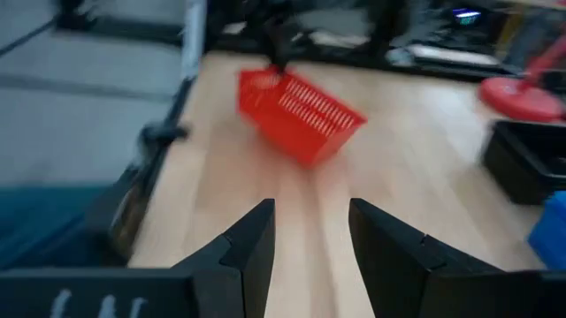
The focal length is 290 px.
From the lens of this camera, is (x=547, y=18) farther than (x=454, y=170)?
Yes

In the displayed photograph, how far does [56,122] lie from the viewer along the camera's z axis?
1.478 m

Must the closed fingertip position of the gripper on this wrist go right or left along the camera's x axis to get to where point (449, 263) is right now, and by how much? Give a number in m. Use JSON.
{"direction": "right", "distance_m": 0.024}

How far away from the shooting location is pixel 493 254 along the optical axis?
30.9 centimetres

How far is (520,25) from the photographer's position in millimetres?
2614

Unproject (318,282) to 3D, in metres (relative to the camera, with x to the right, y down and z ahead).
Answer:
(0.030, 0.111, 0.260)

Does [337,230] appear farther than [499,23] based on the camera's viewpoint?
No

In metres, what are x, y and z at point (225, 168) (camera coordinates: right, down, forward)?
(-0.071, 0.010, 0.345)

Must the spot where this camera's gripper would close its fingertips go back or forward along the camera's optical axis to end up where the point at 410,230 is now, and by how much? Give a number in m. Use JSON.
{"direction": "back", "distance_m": 0.032}

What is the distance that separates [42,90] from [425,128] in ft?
6.732

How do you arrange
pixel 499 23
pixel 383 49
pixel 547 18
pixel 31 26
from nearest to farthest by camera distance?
pixel 383 49 → pixel 31 26 → pixel 547 18 → pixel 499 23

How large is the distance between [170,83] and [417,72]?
5.475 ft

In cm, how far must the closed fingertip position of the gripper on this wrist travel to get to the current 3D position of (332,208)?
22.1

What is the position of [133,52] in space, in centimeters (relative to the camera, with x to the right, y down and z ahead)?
(-112.8, -80.2, 212.4)

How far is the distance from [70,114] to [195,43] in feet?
4.784

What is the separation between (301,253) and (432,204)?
18.4cm

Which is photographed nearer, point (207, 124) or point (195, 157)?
point (195, 157)

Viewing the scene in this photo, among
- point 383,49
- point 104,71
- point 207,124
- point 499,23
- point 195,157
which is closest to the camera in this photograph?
point 195,157

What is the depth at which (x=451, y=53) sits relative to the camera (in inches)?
28.00

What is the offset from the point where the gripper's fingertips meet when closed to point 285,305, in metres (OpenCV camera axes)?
(-0.011, 0.104, 0.132)

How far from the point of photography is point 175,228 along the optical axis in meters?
0.278

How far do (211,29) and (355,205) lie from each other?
0.530m

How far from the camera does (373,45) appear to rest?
0.586m

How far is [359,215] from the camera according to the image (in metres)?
0.093

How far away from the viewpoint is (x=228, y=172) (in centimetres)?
34.1

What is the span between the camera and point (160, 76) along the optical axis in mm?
1927

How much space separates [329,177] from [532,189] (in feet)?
0.811
